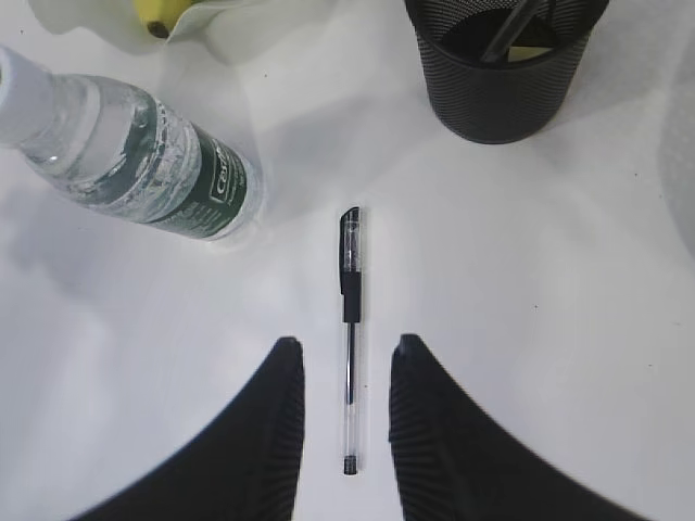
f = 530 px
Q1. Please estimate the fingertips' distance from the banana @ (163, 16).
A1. approx. 276 millimeters

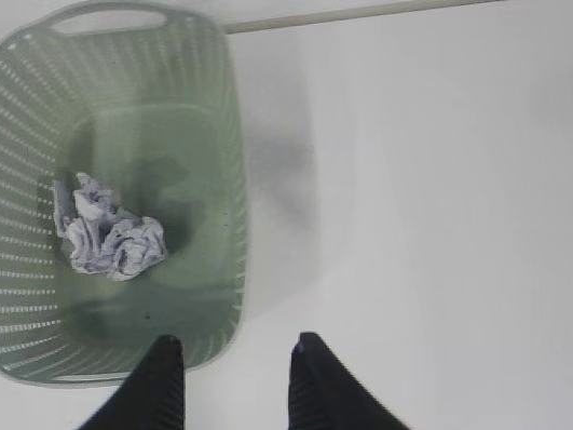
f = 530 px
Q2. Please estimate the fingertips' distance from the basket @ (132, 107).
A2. approx. 307 millimeters

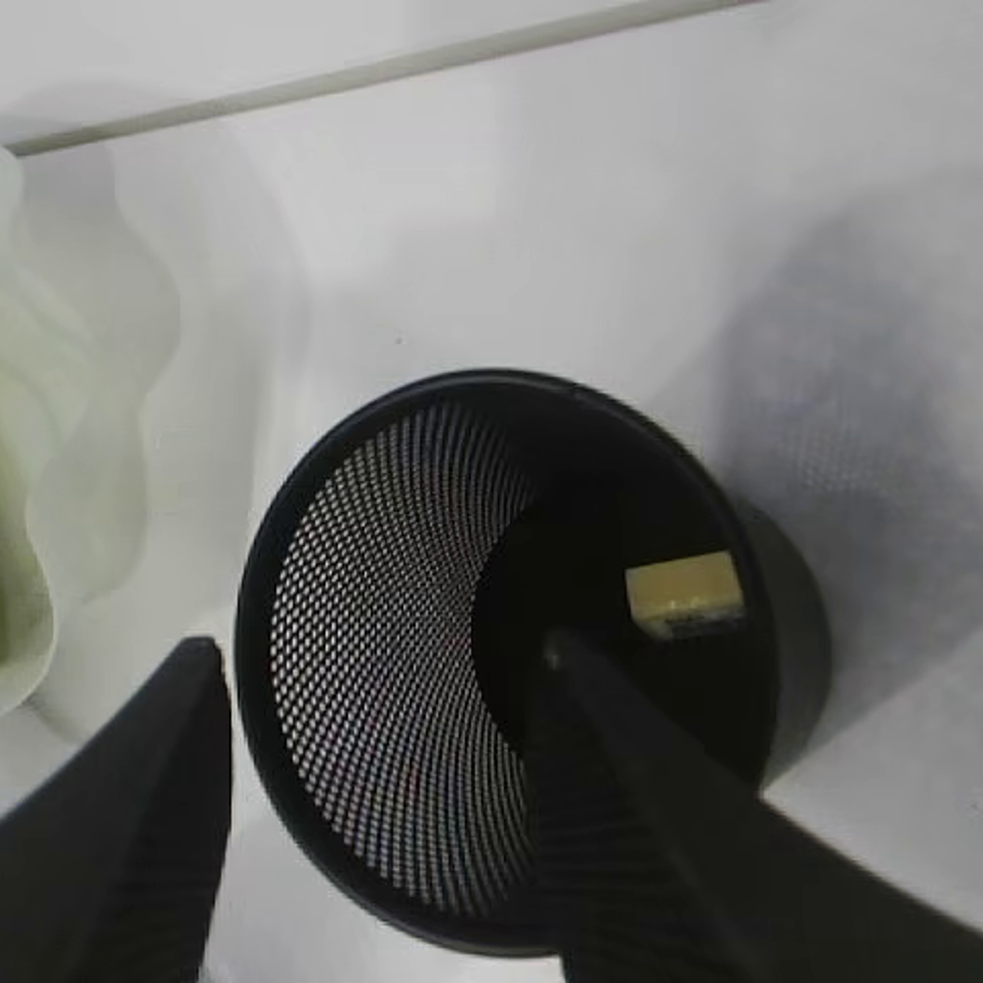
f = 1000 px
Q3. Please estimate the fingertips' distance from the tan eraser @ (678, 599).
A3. approx. 105 millimeters

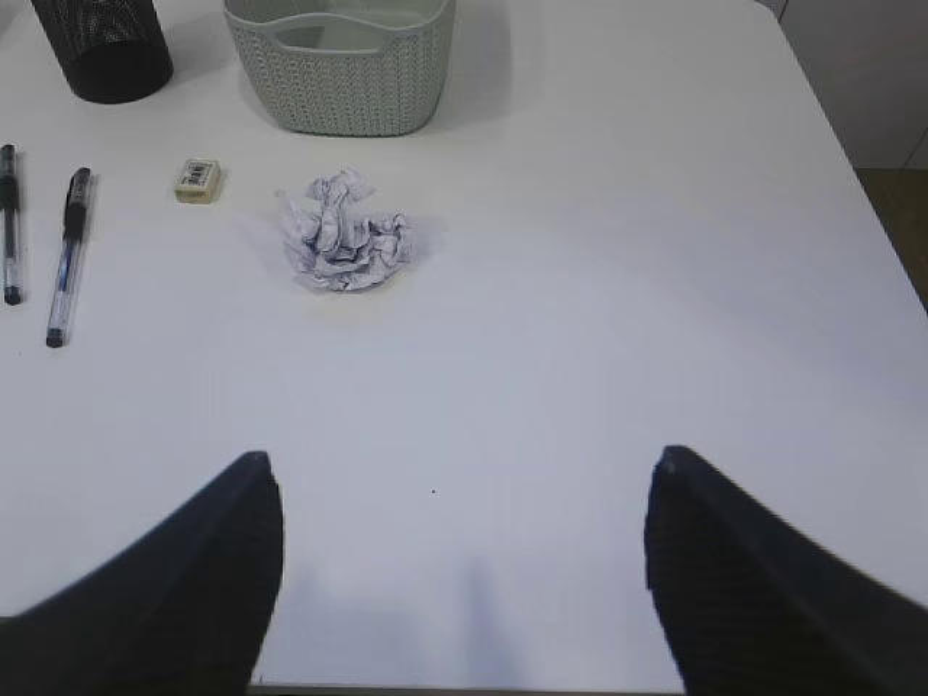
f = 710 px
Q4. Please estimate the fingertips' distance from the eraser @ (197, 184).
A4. approx. 413 millimeters

